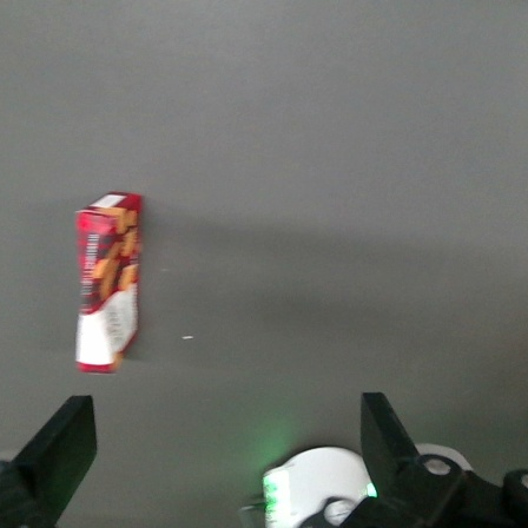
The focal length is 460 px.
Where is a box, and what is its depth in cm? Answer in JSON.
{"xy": [107, 281], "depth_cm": 55.1}
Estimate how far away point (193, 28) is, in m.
0.531
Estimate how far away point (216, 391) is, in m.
0.699
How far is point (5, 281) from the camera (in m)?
0.643
